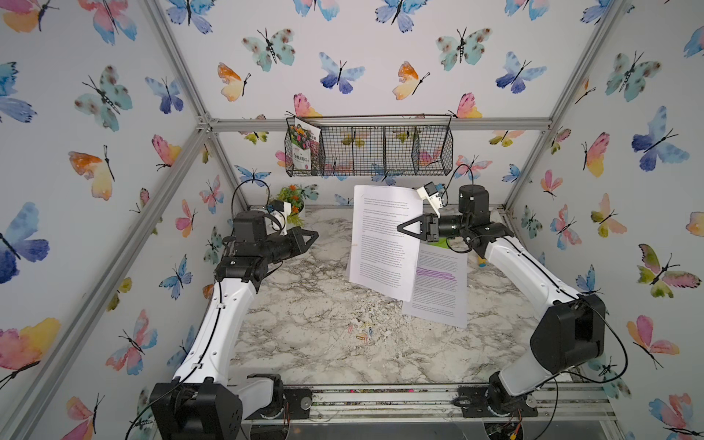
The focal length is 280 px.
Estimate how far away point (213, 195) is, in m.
1.048
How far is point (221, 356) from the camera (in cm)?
42.2
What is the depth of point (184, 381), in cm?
39.1
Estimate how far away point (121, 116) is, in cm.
65.6
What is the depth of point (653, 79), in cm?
63.6
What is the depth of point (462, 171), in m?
1.141
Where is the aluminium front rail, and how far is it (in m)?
(579, 399), 0.766 m
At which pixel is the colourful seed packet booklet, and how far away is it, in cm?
(305, 137), 88.8 cm
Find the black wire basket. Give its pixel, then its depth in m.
(401, 144), 1.007 m
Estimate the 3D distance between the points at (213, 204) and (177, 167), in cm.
26.7
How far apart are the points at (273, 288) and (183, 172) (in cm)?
46.2
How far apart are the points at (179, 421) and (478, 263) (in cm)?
96.3
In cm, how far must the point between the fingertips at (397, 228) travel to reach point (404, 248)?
5.5
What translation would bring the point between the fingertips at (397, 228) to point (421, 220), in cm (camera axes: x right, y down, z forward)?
5.6, -2.1, -3.1
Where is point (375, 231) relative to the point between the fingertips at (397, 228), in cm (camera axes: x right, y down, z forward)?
-5.6, 0.5, 5.2
